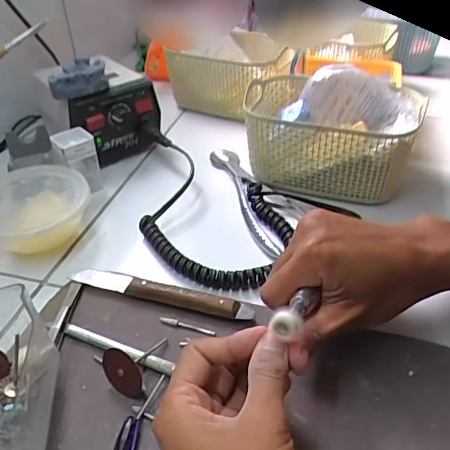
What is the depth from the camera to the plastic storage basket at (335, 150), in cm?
48.0
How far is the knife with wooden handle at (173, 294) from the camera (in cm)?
35.9
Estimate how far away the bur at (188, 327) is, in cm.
33.7
